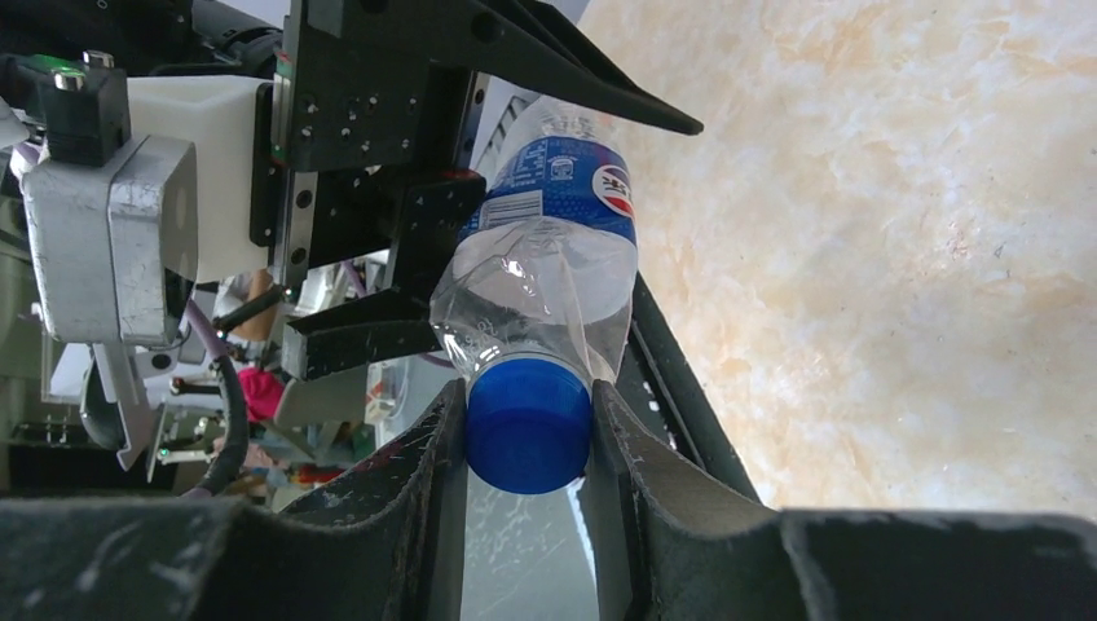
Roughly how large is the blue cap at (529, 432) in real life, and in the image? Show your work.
Physical size ≈ 3.3 cm
Edge pixels: (529, 359), (529, 493)
Apparent size = 493 - 359 = 134 px
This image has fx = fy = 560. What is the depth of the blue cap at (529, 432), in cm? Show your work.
Distance from the camera = focal length · physical size / apparent size = 560 · 3.3 / 134 = 13.8 cm
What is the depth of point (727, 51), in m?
0.426
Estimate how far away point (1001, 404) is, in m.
0.241
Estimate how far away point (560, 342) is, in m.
0.155
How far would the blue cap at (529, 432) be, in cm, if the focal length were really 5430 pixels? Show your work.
Distance from the camera = focal length · physical size / apparent size = 5430 · 3.3 / 134 = 133.7 cm
